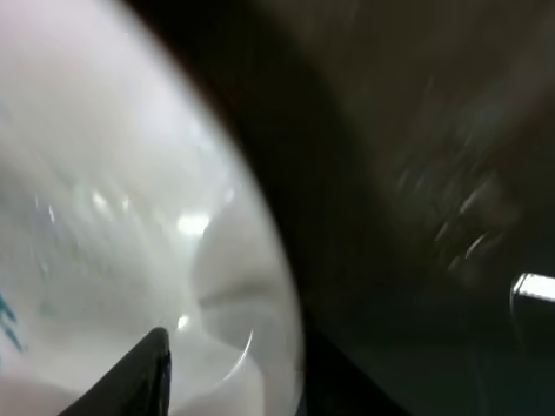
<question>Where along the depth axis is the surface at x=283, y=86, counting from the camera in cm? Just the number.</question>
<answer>7.2</answer>
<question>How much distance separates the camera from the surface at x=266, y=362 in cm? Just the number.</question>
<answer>11.0</answer>
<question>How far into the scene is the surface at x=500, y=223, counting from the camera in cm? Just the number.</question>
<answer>7.7</answer>
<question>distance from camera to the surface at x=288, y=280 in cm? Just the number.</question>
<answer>9.5</answer>
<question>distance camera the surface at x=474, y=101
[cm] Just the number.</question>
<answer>6.7</answer>
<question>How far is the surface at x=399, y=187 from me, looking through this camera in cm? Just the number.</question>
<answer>7.7</answer>
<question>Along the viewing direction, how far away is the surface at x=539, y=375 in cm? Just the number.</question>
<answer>9.4</answer>
